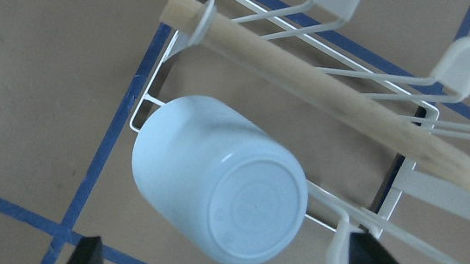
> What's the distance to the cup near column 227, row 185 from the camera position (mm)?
167 mm.
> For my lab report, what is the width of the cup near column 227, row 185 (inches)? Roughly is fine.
2 in.
